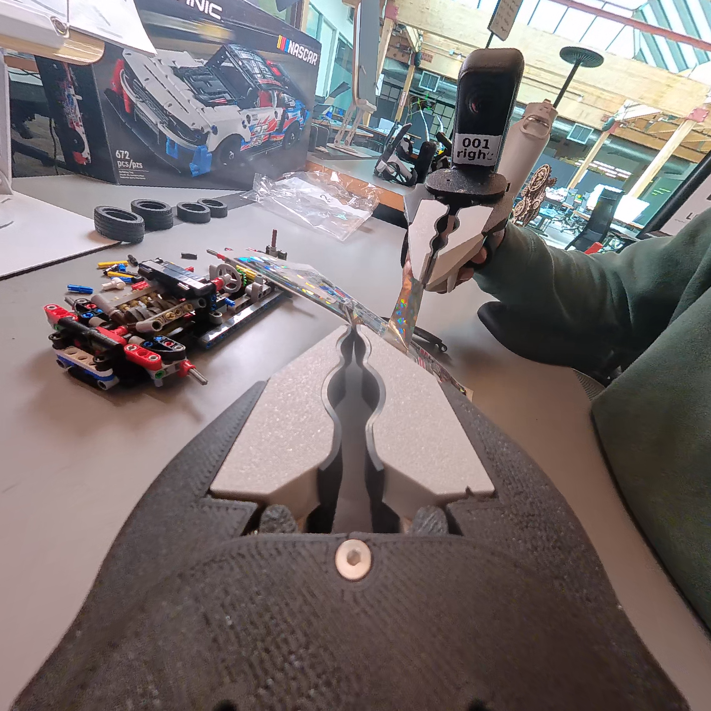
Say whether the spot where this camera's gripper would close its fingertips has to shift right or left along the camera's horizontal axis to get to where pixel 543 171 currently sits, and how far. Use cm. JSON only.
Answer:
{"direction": "right", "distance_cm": 39.1}

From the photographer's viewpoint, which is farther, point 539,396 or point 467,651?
point 539,396

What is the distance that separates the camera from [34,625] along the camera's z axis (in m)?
0.111

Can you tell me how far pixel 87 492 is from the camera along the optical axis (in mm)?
147

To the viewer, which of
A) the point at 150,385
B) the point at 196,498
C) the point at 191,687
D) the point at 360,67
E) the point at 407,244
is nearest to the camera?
the point at 191,687

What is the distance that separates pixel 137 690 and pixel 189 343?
0.729 feet

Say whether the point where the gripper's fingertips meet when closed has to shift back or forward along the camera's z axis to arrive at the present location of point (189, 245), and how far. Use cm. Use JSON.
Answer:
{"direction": "forward", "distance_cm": 21.5}

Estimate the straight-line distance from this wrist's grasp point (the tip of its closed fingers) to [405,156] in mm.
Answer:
855

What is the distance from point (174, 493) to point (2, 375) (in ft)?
0.690

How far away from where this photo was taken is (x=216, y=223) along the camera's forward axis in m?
0.441

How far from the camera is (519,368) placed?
0.357 meters

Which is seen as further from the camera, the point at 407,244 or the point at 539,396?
the point at 539,396

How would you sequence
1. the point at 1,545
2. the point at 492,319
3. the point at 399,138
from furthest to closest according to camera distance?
the point at 399,138 > the point at 492,319 > the point at 1,545

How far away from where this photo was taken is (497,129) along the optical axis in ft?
0.814

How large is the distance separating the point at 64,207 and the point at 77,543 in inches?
16.11

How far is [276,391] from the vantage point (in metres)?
0.092

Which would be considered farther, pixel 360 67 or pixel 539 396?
pixel 360 67

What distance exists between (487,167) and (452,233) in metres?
0.109

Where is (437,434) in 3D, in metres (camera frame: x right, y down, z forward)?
(0.022, 0.021, 0.079)

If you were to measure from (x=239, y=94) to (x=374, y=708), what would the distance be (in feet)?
2.305

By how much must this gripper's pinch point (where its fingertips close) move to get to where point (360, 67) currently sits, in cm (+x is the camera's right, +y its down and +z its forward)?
(1.6, -92.2, 81.6)

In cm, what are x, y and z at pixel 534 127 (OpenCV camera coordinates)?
(39.2, -50.0, 65.3)

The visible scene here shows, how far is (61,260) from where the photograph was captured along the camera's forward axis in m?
0.278

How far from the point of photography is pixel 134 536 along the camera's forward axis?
56 mm

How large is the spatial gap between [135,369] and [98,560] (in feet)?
0.357

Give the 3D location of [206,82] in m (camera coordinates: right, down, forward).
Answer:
(-0.231, -0.423, 0.462)

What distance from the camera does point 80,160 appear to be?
433 mm
